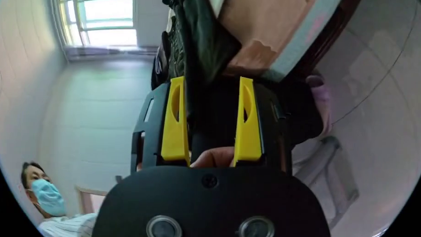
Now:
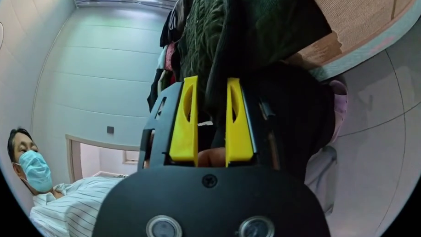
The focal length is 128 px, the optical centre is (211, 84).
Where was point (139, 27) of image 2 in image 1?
[130, 76]
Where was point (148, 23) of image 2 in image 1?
[137, 71]
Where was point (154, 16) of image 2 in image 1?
[142, 64]
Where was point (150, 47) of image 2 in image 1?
[142, 94]
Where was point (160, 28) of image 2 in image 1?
[149, 74]
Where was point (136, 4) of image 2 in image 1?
[123, 55]
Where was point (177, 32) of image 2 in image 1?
[163, 75]
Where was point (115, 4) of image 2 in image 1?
[104, 57]
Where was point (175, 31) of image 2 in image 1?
[162, 74]
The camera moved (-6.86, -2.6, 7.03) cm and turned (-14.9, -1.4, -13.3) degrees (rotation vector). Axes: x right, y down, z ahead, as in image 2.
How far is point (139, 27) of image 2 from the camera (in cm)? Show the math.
Same point in image 1: (130, 76)
Lens distortion: too large to triangulate
Depth ≈ 210.8 cm
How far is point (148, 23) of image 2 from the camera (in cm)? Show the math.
Same point in image 1: (137, 71)
Lens distortion: too large to triangulate
Depth ≈ 220.1 cm
